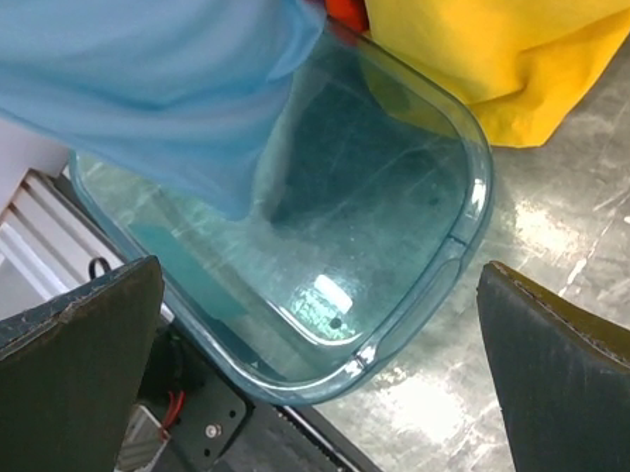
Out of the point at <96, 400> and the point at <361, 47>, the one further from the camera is the point at <361, 47>.
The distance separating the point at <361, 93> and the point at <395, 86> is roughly 8.8 cm.
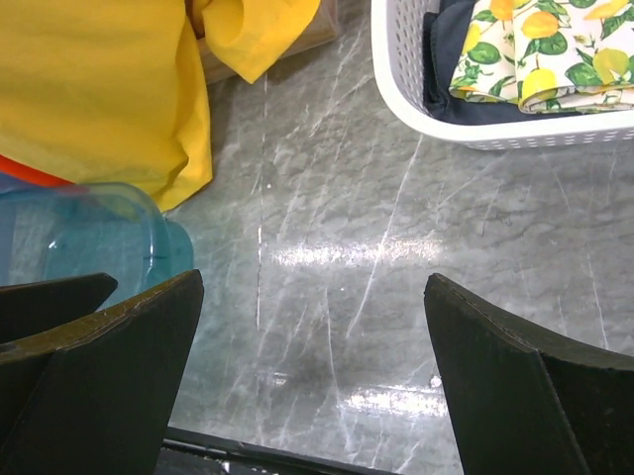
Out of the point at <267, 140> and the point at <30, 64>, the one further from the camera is the point at <267, 140>.
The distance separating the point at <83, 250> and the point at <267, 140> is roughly 32.6 cm.
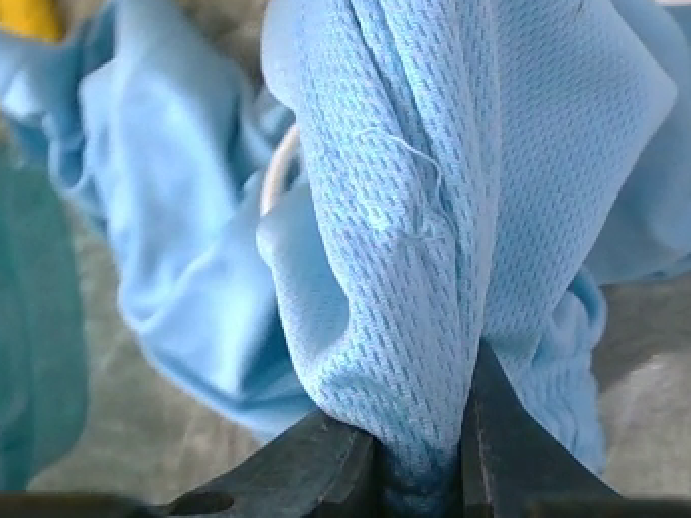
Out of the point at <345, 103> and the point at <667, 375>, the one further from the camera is the point at <667, 375>.
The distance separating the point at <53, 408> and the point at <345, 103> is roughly 38.1 cm.
